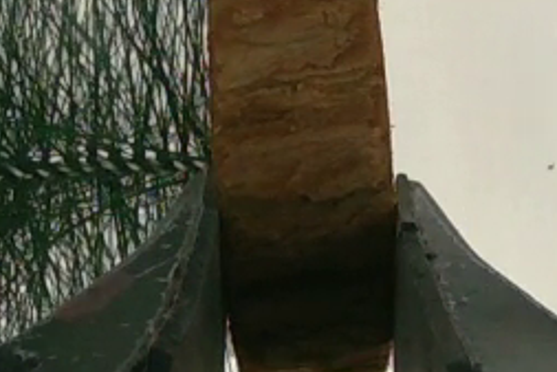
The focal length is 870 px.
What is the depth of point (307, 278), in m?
0.125
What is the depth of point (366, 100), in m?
0.124
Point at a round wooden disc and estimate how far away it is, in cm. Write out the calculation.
Position in the image: (300, 111)
Edges: (212, 153), (387, 138)
Span in pixels = sqrt((387 - 212)**2 + (153 - 138)**2) = 176 px
True span ~ 2.5 cm
Depth = focal length * true span / span in pixels = 870 * 2.5 / 176 = 12.4 cm
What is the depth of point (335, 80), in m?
0.125
